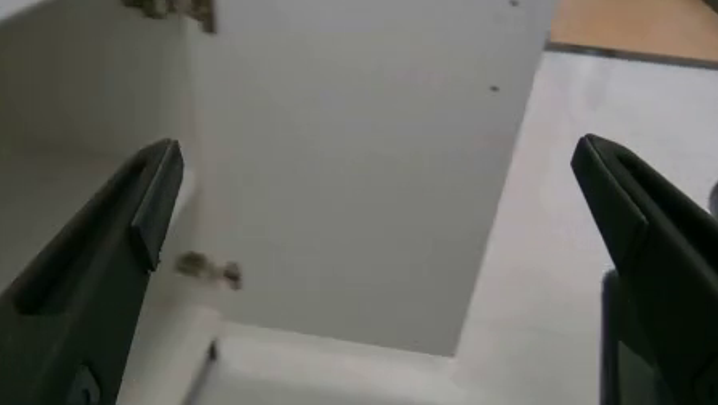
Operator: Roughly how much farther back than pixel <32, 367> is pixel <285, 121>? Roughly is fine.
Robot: About 23 inches
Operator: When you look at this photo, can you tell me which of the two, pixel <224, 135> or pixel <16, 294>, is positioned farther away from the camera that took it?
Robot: Pixel <224, 135>
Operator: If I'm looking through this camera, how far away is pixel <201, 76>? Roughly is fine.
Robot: About 24 inches
